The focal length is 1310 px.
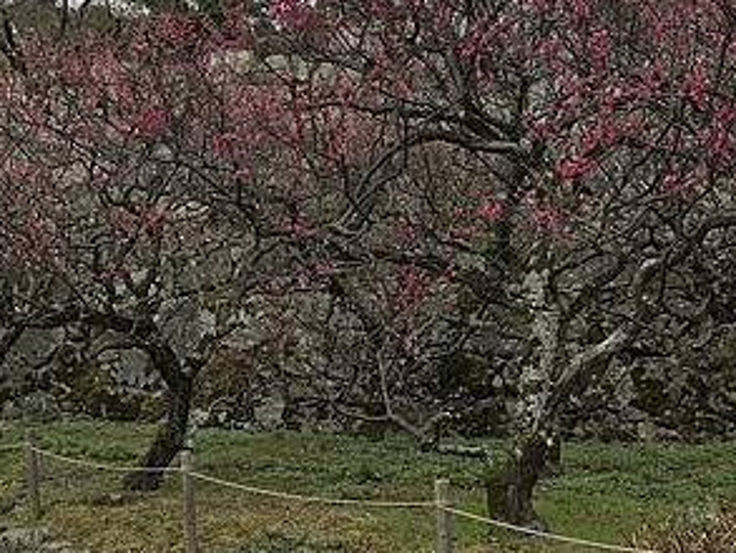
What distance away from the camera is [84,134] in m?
10.3

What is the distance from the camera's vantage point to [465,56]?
26.6 feet

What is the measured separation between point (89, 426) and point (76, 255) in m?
5.54

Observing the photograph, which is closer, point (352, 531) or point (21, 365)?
point (352, 531)

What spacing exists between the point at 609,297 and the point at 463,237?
132 centimetres

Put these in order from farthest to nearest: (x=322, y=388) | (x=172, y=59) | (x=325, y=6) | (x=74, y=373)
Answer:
1. (x=74, y=373)
2. (x=322, y=388)
3. (x=172, y=59)
4. (x=325, y=6)

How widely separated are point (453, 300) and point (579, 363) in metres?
4.20

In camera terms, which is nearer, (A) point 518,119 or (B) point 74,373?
(A) point 518,119

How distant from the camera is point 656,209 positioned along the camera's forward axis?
850 cm

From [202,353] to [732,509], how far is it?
14.2 feet

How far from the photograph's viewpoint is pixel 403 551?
8.14 metres

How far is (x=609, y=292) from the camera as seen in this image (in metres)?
10.3

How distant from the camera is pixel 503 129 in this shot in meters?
8.59

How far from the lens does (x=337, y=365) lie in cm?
1280

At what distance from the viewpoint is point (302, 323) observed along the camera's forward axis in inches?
497

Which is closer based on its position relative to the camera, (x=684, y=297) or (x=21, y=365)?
(x=684, y=297)

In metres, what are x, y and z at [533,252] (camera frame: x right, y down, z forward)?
(1.14, -0.16, 9.20)

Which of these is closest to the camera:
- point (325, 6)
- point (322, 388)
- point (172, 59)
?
point (325, 6)

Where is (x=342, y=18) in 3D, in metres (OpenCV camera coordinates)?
(-0.17, -1.66, 8.50)

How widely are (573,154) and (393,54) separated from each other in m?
1.33

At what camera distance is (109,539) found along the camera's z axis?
9359 mm

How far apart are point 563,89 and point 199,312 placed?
7259 millimetres

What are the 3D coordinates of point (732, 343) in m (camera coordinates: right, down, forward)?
(3.65, 0.68, 13.60)
